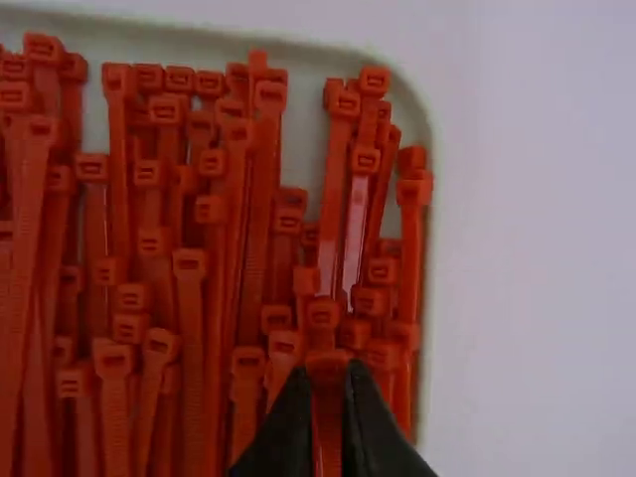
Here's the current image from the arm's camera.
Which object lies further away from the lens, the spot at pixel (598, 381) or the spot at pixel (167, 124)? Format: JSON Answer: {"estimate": "spot at pixel (598, 381)"}
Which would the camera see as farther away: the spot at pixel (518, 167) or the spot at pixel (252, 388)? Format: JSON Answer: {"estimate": "spot at pixel (518, 167)"}
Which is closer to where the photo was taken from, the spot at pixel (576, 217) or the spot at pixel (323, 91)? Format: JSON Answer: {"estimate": "spot at pixel (323, 91)"}
